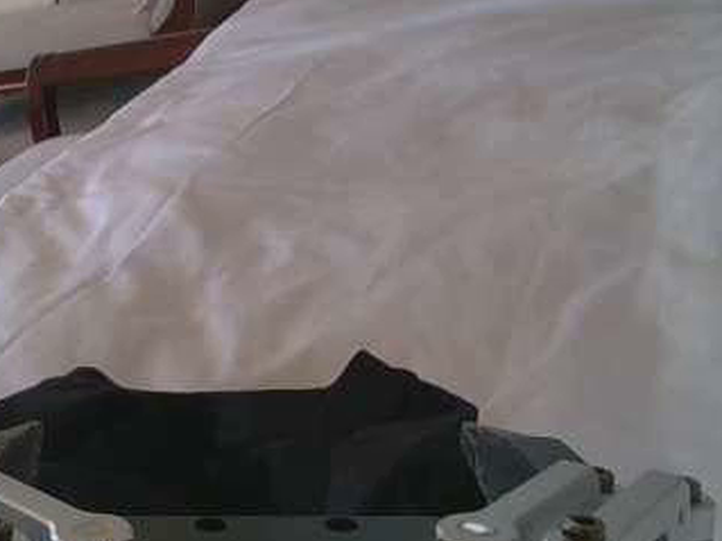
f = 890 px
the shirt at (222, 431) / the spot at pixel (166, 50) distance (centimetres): 133.5
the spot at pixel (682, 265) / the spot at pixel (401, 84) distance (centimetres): 43.8
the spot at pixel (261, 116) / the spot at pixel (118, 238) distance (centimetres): 25.3
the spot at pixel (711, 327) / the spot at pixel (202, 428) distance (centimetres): 26.7
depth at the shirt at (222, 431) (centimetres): 38.2
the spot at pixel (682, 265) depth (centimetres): 53.3
